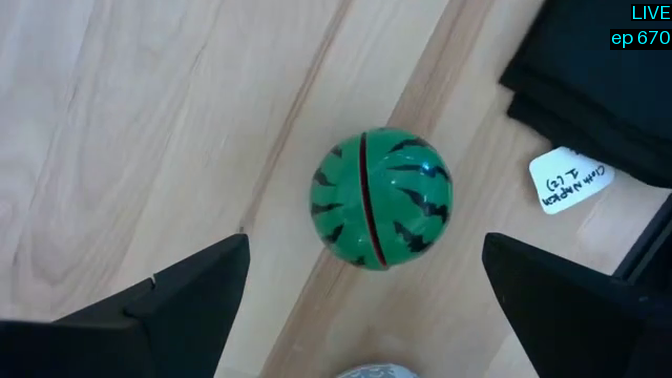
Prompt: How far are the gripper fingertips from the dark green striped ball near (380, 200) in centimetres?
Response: 2.2 centimetres, roughly.

